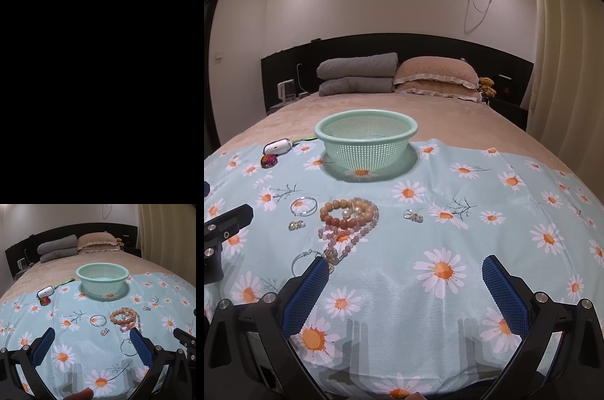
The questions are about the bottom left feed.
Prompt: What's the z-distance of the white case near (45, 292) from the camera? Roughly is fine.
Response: Its depth is about 0.35 metres.

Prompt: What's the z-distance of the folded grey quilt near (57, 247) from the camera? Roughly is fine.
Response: Its depth is about 1.11 metres.

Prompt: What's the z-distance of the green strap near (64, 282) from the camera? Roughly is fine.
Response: Its depth is about 0.43 metres.

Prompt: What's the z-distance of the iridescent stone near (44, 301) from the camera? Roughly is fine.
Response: Its depth is about 0.32 metres.

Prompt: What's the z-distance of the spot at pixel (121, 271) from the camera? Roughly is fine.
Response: Its depth is about 0.39 metres.

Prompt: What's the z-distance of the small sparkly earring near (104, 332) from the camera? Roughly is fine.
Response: Its depth is about 0.22 metres.

